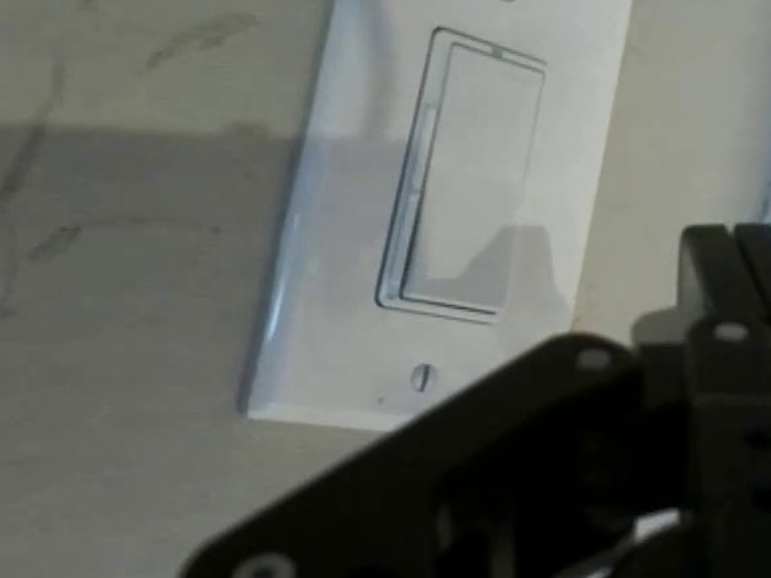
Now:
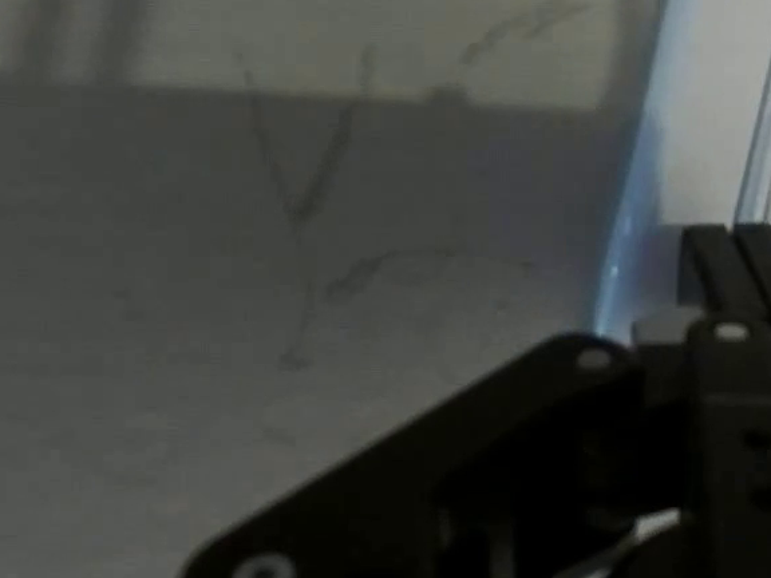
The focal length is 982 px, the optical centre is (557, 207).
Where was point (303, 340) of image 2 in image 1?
[10, 295]
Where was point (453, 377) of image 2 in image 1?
[148, 323]
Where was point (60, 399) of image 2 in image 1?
out of view
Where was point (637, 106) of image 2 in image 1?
[308, 101]
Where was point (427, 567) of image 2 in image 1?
on the gripper
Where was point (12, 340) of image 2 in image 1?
out of view
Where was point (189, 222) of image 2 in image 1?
out of view
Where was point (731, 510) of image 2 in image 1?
on the gripper
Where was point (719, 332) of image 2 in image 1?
on the gripper
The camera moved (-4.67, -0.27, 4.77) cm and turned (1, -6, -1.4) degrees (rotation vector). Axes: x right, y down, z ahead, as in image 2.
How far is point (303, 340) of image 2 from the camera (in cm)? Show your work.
Same point in image 1: (10, 295)
Lens distortion: small
Without the rotation = (10, 295) rotated by (-1, 6, 1.4) degrees = (135, 296)
Disparity in x = 135 - 303 = -168 px
Pixels from centre = 135 - 557 = -422 px
Depth = (focal length × move right - pixels from centre × move ahead) / disparity = (982 × (-4.67) - (-422) × 4.77) / (-168) = (-4585.94 - (-2012.94)) / (-168) = -2573 / (-168) = 15.3 cm
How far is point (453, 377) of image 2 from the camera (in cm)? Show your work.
Same point in image 1: (148, 323)
Lens distortion: small
Without the rotation = (148, 323) rotated by (-1, 6, 1.4) degrees = (261, 327)
Disparity in x = 261 - 453 = -192 px
Pixels from centre = 261 - 557 = -296 px
Depth = (focal length × move right - pixels from centre × move ahead) / disparity = (982 × (-4.67) - (-296) × 4.77) / (-192) = (-4585.94 - (-1411.92)) / (-192) = -3174.02 / (-192) = 16.5 cm
